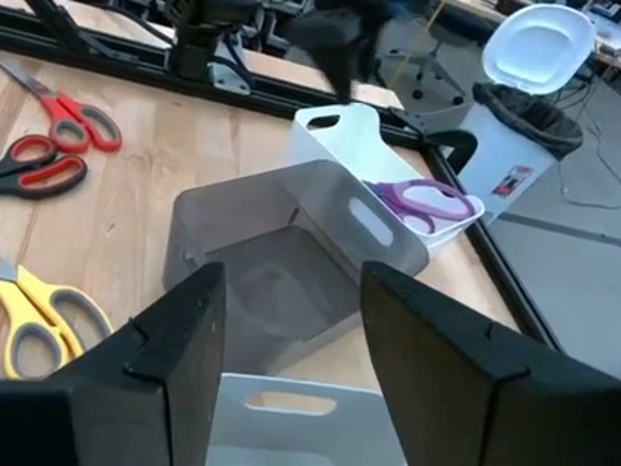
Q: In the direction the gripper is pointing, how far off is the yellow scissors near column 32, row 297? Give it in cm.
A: 20.5 centimeters
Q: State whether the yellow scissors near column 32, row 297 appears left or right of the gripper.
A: left
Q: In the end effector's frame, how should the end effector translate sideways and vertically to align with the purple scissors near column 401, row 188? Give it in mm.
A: right 157 millimeters; down 118 millimeters
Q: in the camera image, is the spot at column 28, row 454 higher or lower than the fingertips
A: lower
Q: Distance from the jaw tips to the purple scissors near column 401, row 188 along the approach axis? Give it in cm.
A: 39.7 centimeters
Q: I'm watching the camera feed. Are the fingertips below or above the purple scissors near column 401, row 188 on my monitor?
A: below
